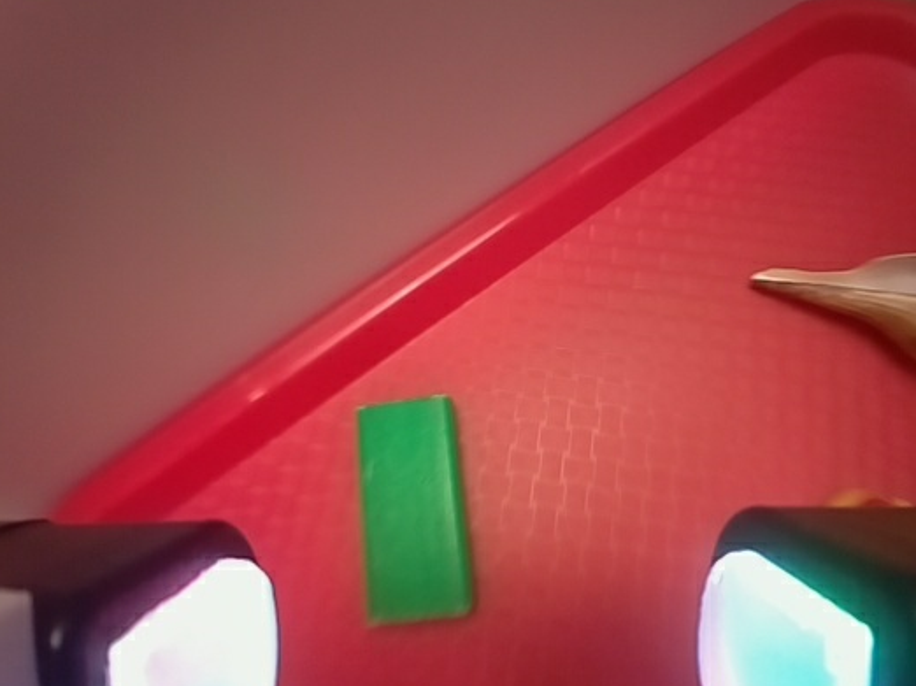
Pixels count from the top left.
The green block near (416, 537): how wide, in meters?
0.031 meters
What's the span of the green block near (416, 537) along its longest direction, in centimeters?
6.4 centimeters
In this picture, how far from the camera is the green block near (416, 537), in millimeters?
171 millimeters
